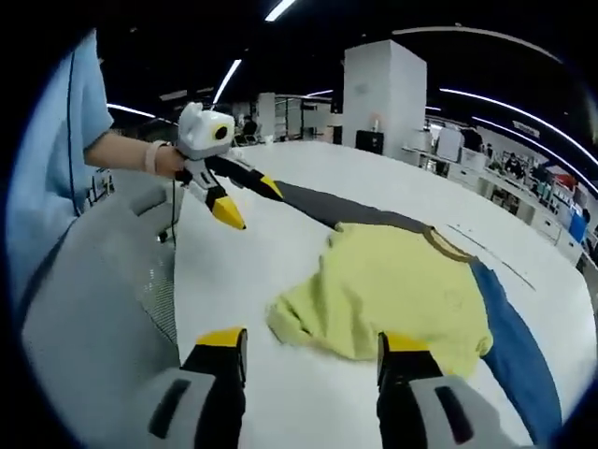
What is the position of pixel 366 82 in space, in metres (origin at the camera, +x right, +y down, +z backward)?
(0.843, -2.297, -2.128)

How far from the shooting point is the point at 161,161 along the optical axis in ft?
0.758

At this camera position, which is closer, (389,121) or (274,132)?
(389,121)

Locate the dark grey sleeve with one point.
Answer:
[323, 208]

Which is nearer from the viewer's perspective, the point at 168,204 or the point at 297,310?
the point at 297,310

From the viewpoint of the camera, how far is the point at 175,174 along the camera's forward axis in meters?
0.245

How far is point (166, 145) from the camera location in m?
0.235

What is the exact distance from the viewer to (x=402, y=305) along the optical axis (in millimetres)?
207

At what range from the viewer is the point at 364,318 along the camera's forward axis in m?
0.171

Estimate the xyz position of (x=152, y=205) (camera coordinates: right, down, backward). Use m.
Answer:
(-1.320, -0.288, -1.263)

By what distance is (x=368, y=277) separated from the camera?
0.726ft

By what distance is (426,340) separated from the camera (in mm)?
162

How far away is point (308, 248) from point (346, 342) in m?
0.168

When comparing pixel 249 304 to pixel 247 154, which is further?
pixel 247 154

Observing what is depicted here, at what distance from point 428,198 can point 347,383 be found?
59.2cm

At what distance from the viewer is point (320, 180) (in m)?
0.607

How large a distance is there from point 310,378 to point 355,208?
0.368 meters

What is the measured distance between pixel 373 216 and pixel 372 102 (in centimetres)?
273.4
